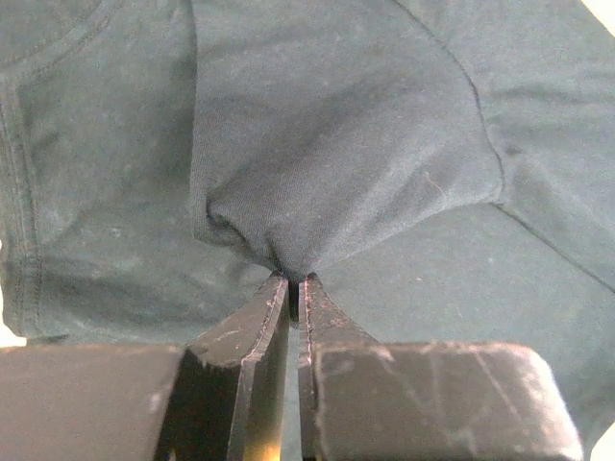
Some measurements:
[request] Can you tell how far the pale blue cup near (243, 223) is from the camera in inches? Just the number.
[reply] not in this picture
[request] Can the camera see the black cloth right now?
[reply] yes
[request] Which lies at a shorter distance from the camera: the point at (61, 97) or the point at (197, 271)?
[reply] point at (61, 97)
